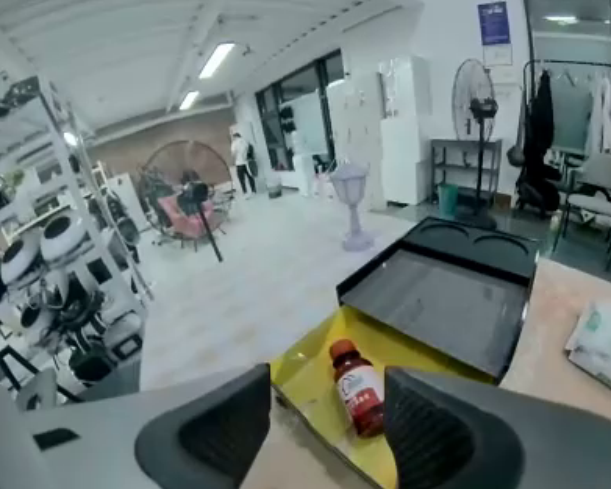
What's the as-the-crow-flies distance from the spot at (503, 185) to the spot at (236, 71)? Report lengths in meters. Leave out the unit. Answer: 5.39
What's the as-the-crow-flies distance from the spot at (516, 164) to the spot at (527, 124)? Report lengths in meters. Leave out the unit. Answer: 0.45
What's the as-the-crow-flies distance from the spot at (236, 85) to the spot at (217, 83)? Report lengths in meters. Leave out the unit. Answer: 0.72
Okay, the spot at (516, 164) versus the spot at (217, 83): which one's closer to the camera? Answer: spot at (516, 164)
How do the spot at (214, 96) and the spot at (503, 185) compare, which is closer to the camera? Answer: spot at (503, 185)
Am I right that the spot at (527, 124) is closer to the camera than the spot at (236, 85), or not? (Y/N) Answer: Y.
